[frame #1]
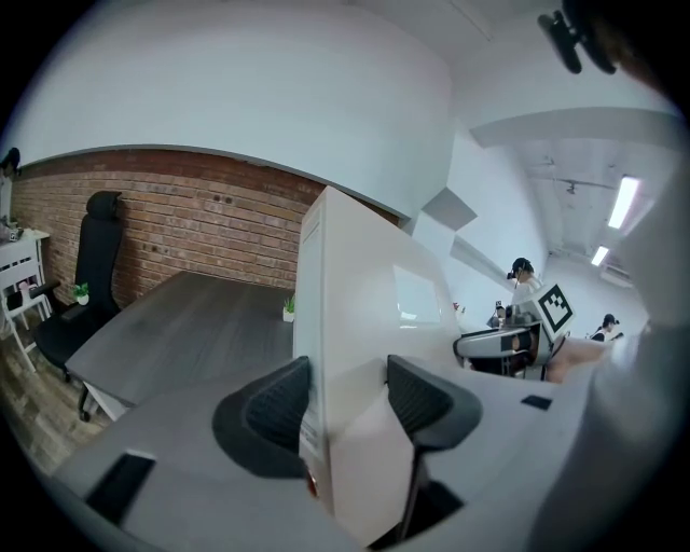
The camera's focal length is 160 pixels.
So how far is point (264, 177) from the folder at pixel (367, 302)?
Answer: About 38.3 inches.
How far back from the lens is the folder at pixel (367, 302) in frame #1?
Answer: About 4.3 inches.
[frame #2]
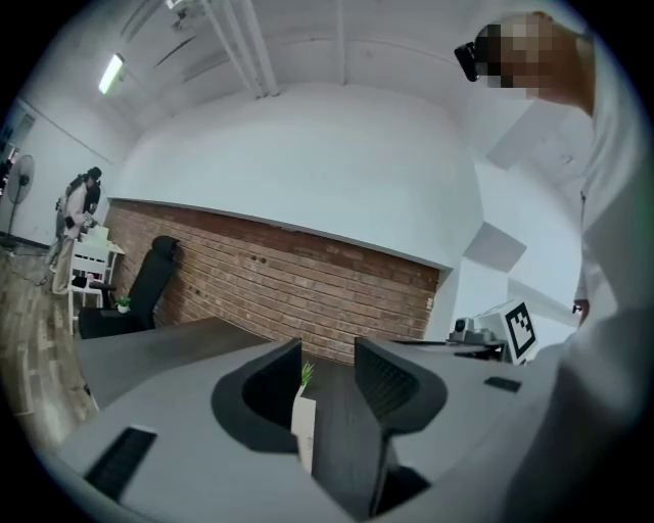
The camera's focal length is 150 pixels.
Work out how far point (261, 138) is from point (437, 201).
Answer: About 50.7 inches.
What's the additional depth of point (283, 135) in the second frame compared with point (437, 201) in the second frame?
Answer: About 6.2 inches.
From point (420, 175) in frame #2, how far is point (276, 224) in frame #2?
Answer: About 36.0 inches.
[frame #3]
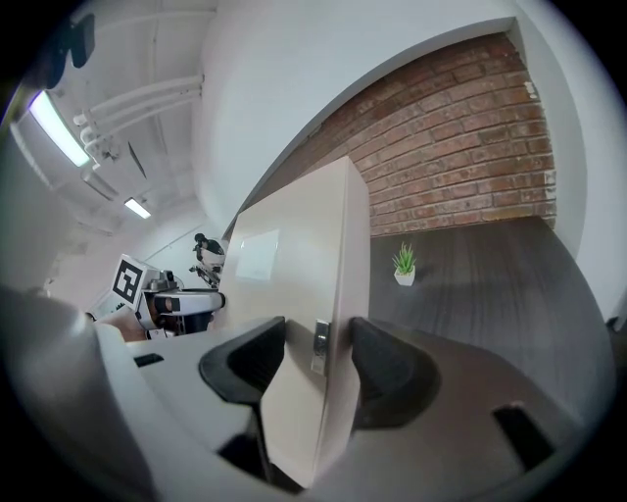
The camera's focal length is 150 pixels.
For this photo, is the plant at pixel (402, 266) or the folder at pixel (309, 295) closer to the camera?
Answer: The folder.
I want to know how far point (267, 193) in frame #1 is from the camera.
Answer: About 31.1 inches.
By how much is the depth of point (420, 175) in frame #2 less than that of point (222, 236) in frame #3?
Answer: 110.4 inches.
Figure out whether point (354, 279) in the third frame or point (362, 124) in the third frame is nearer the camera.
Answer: Point (354, 279) in the third frame.
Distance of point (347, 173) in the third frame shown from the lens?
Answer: About 4.6 inches.
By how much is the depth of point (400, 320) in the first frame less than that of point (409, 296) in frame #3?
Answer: 9.9 inches.
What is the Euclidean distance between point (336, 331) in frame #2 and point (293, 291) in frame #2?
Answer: About 13.1 inches.
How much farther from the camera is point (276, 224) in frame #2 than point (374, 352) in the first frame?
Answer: 29.5 inches.
